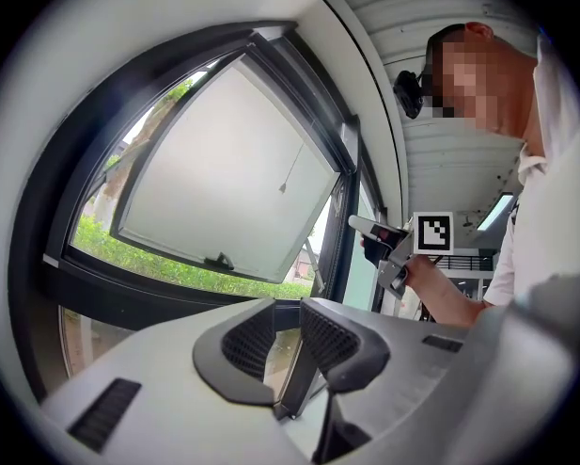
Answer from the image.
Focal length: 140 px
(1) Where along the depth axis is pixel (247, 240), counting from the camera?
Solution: Around 25.0 inches
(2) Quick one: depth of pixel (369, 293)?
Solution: Around 70.2 inches
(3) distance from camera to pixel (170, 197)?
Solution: Around 15.4 inches
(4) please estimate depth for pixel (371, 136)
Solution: Around 45.1 inches
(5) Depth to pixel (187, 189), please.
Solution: Around 16.5 inches
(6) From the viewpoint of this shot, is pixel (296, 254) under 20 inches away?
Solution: No
